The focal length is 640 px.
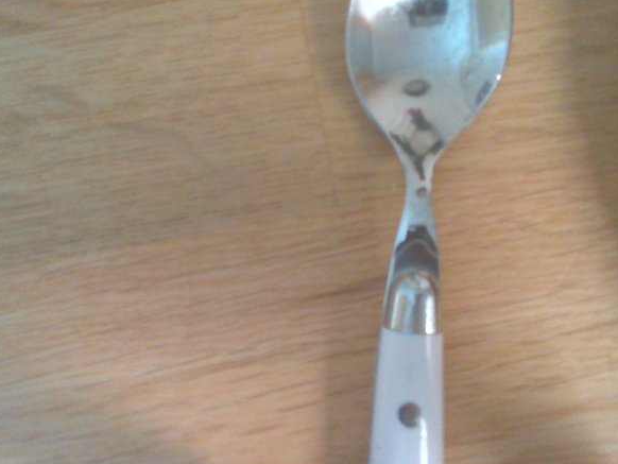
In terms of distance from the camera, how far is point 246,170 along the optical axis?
146 mm

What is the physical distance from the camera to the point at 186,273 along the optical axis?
0.145 metres

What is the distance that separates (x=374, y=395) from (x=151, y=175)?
69mm

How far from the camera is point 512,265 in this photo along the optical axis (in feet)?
0.486

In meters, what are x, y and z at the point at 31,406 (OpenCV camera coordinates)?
(-0.062, 0.039, 0.144)

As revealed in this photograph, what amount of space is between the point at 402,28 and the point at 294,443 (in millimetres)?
94

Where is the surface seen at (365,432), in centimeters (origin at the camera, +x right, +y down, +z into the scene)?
(1.3, 4.6, 14.7)

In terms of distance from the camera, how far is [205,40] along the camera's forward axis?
0.146 meters

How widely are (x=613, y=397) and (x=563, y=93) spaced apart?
0.070m

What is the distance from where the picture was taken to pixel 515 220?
0.487 ft

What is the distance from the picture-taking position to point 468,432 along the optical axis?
0.148 m

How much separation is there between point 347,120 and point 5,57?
3.06 inches

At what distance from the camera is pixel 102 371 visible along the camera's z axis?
14.5 centimetres

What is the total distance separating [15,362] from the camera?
0.144 metres

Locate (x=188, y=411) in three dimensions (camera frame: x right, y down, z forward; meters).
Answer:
(-0.027, 0.040, 0.145)

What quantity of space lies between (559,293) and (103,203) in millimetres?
105

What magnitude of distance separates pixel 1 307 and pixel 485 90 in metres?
0.115

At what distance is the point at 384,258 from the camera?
0.147 m
